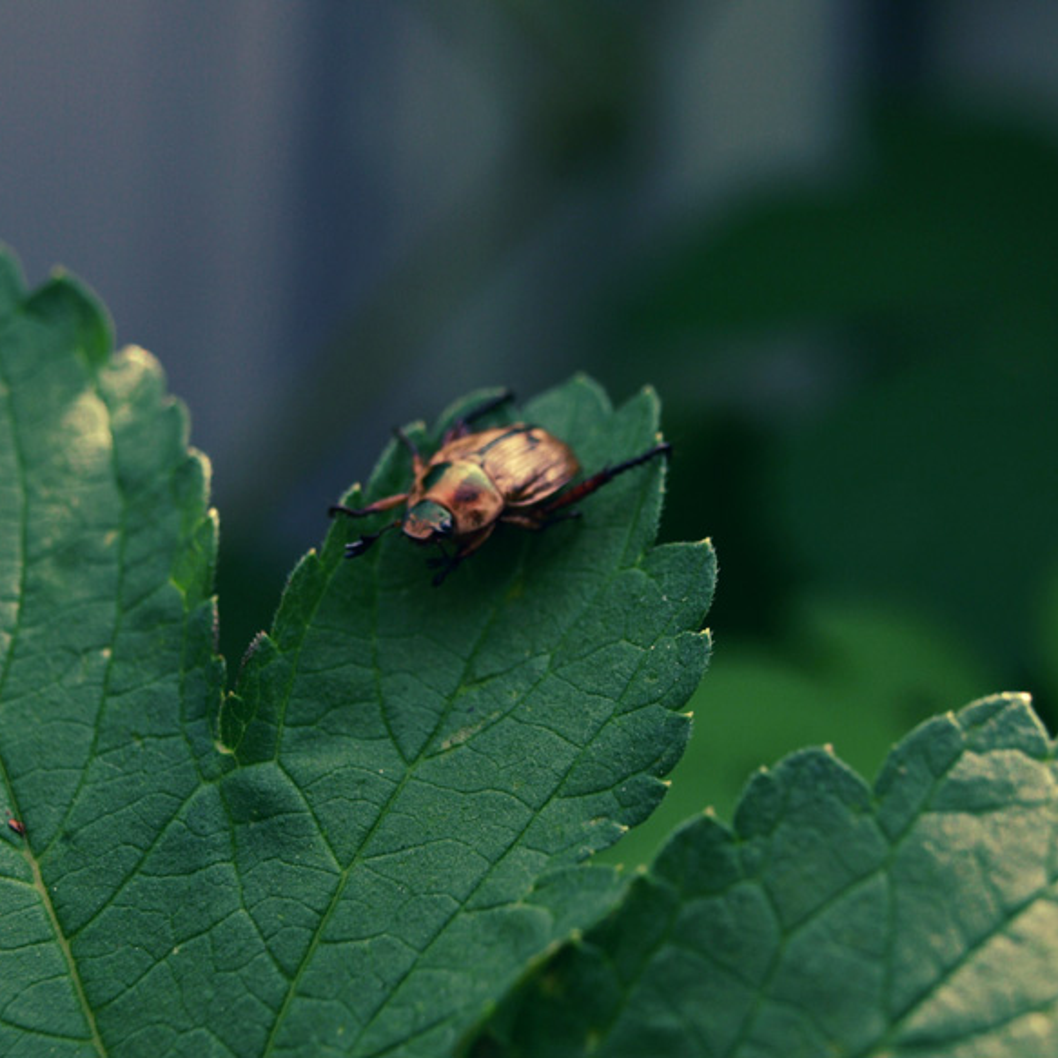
What's the distance from my viewpoint to the beetle? In inches, please. Format: JSON -> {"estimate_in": 3.9}
Is the gap between the camera and the spot at pixel (80, 908) smaller than 4 inches? Format: JSON -> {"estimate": true}
The spot at pixel (494, 596) is less than 8 inches from camera, true? Format: JSON -> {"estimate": true}
Quick one: depth of the spot at pixel (499, 833)? In inches, please. Format: JSON -> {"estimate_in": 3.3}
What's the z-distance of the spot at pixel (35, 706) from the camera? In inches, please. Format: JSON -> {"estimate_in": 3.4}
Give me the direct distance from the beetle at (487, 487) to the spot at pixel (499, 833). In inches, please. Format: JSON -> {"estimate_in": 0.8}
